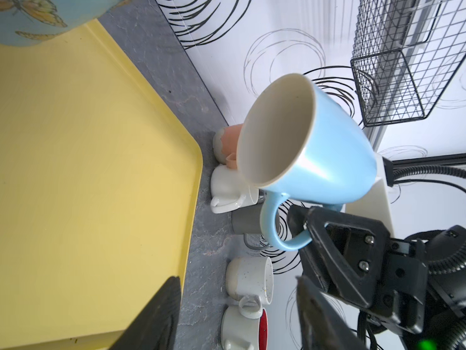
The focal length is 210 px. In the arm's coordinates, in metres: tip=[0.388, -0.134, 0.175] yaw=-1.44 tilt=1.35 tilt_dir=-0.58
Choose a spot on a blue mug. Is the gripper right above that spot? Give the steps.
Blue mug: at (304, 150)
Going straight down, the gripper lands at: (7, 277)
Offset right in the picture ≈ 0.020 m
Offset up in the picture ≈ 0.066 m
Picture right, in the arm's axes = (cos(yaw), sin(yaw)) = (cos(-1.44), sin(-1.44)) = (0.130, -0.991)
Picture up, in the arm's axes = (-sin(yaw), cos(yaw)) = (0.991, 0.130)
Move = offset right × picture right + offset up × picture up = 0.020 × (0.130, -0.991) + 0.066 × (0.991, 0.130) = (0.068, -0.011) m
New position = tip + move = (0.388, -0.134) + (0.068, -0.011) = (0.456, -0.145) m
Distance to move = √(0.068² + (-0.011)²) = 0.069 m
Lined up (within 0.02 m)? 0.069 ≥ 0.02, so no
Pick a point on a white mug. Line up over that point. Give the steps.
White mug: at (233, 194)
Going straight down, the gripper lands at: (7, 277)
Offset right in the picture ≈ 0.291 m
Offset up in the picture ≈ 0.115 m
Picture right, in the arm's axes = (cos(yaw), sin(yaw)) = (cos(-1.44), sin(-1.44)) = (0.130, -0.991)
Picture up, in the arm's axes = (-sin(yaw), cos(yaw)) = (0.991, 0.130)
Move = offset right × picture right + offset up × picture up = 0.291 × (0.130, -0.991) + 0.115 × (0.991, 0.130) = (0.152, -0.273) m
New position = tip + move = (0.388, -0.134) + (0.152, -0.273) = (0.540, -0.407) m
Distance to move = √(0.152² + (-0.273)²) = 0.312 m
Lined up before the move (within 0.02 m)? 0.312 ≥ 0.02, so no
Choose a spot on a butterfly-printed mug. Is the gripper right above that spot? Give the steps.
Butterfly-printed mug: at (43, 3)
Going straight down, the gripper lands at: (7, 277)
Offset right in the picture ≈ -0.058 m, ignoring height (the point only appears right of the landing spot because of the viewpoint)
Offset up in the picture ≈ 0.141 m
Picture right, in the arm's axes = (cos(yaw), sin(yaw)) = (cos(-1.44), sin(-1.44)) = (0.130, -0.991)
Picture up, in the arm's axes = (-sin(yaw), cos(yaw)) = (0.991, 0.130)
Move = offset right × picture right + offset up × picture up = -0.058 × (0.130, -0.991) + 0.141 × (0.991, 0.130) = (0.132, 0.076) m
New position = tip + move = (0.388, -0.134) + (0.132, 0.076) = (0.520, -0.058) m
Distance to move = √(0.132² + 0.076²) = 0.152 m
Lined up (within 0.02 m)? 0.152 ≥ 0.02, so no
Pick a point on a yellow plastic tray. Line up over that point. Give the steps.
Yellow plastic tray: at (70, 158)
Going straight down, the gripper lands at: (7, 277)
Offset right in the picture ≈ 0.017 m
Offset up in the picture ≈ 0.089 m
Picture right, in the arm's axes = (cos(yaw), sin(yaw)) = (cos(-1.44), sin(-1.44)) = (0.130, -0.991)
Picture up, in the arm's axes = (-sin(yaw), cos(yaw)) = (0.991, 0.130)
Move = offset right × picture right + offset up × picture up = 0.017 × (0.130, -0.991) + 0.089 × (0.991, 0.130) = (0.090, -0.005) m
New position = tip + move = (0.388, -0.134) + (0.090, -0.005) = (0.478, -0.139) m
Distance to move = √(0.090² + (-0.005)²) = 0.090 m
Lined up before the move (within 0.02 m)? 0.090 ≥ 0.02, so no
